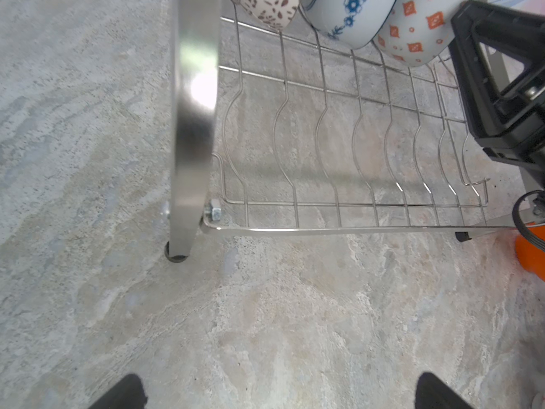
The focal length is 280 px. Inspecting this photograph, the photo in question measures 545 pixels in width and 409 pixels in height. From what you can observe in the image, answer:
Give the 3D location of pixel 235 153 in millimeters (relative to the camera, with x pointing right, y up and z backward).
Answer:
(-30, 38, -232)

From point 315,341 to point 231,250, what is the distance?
93 millimetres

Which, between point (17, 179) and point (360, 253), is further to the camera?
point (360, 253)

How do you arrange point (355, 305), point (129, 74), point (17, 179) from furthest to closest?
1. point (355, 305)
2. point (129, 74)
3. point (17, 179)

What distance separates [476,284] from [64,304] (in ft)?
1.241

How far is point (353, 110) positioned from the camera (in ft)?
0.991

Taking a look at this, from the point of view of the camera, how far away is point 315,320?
21.8cm

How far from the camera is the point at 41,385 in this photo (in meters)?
0.148

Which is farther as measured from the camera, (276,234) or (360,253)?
(360,253)

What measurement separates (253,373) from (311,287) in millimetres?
74

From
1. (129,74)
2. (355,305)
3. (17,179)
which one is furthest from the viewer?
(355,305)

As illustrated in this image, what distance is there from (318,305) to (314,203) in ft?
0.265

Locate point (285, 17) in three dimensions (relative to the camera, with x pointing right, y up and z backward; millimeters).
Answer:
(8, 108, -183)

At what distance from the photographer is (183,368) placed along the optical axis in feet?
0.574

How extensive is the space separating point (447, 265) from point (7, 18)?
41.0 cm

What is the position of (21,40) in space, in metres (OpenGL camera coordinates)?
(-0.162, 0.098, -0.194)

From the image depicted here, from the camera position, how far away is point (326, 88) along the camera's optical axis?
11.57 inches

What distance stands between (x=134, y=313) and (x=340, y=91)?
26.6cm

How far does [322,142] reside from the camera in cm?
27.2

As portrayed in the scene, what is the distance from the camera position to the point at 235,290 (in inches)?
7.92

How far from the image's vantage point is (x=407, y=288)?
265 millimetres

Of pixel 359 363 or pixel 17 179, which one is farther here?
pixel 359 363

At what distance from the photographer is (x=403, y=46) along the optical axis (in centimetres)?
22.7
